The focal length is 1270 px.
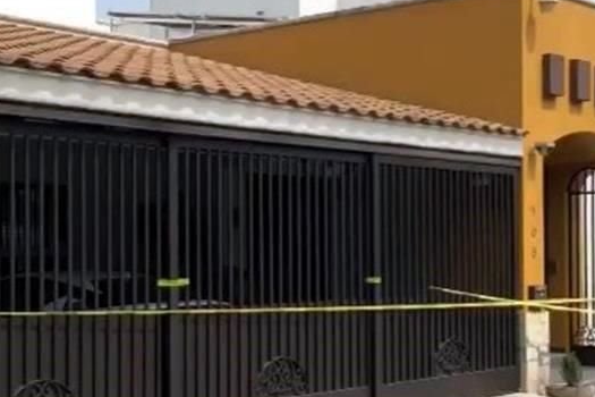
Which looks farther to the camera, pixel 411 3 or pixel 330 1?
pixel 330 1

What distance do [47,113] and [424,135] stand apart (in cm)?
542

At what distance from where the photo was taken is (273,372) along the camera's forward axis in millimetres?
12634

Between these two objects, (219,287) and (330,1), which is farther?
(330,1)

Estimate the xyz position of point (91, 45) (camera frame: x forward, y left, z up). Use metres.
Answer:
(15.09, 2.41, 1.78)

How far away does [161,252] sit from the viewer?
1158cm

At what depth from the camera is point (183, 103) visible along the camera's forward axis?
11817 mm

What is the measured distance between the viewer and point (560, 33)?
16.9 meters

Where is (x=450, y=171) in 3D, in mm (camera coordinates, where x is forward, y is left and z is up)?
(15321, -1848, 323)

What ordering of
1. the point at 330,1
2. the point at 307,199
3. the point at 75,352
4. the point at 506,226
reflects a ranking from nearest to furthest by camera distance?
the point at 75,352, the point at 307,199, the point at 506,226, the point at 330,1

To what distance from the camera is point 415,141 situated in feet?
48.0

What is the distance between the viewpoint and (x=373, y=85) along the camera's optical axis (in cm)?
1779

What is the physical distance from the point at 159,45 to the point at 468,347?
7552 millimetres

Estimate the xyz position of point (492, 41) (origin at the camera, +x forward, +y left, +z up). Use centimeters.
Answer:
(1645, -252, 203)

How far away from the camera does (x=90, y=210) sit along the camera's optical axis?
1102cm

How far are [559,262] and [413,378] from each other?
5541 mm

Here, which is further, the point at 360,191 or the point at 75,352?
the point at 360,191

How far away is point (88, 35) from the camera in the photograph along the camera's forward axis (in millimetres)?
17912

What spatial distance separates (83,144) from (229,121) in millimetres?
1742

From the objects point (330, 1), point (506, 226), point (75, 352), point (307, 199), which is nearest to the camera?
point (75, 352)

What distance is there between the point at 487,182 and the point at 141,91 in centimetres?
590

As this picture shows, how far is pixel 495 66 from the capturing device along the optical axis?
1646cm

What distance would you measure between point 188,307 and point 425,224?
4.03 m
